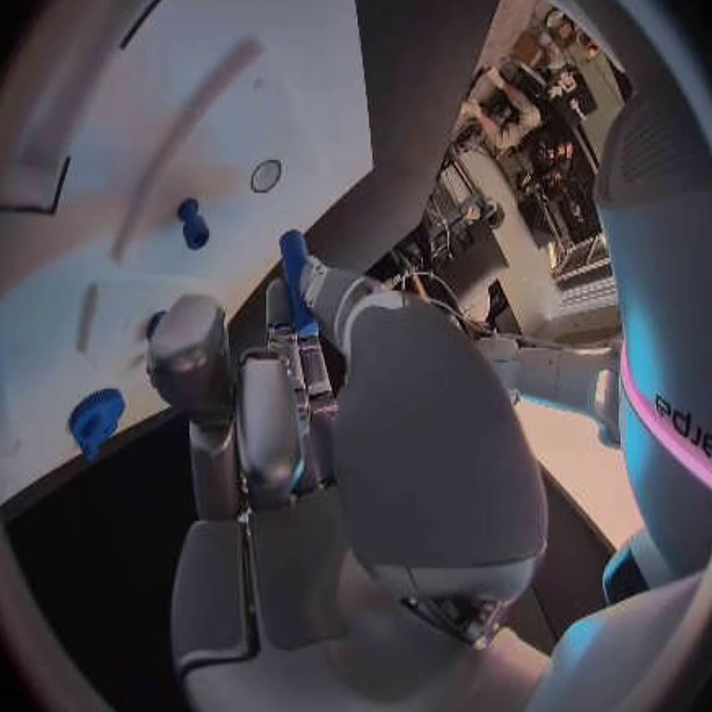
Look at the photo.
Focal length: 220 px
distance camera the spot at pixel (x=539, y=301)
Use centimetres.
232.8cm.
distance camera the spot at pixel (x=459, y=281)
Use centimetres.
135.2cm.
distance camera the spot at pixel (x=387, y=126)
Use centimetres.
15.5cm.
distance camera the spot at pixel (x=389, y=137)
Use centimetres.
17.3cm.
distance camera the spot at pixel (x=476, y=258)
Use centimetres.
129.6cm.
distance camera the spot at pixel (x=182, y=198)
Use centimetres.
8.1cm.
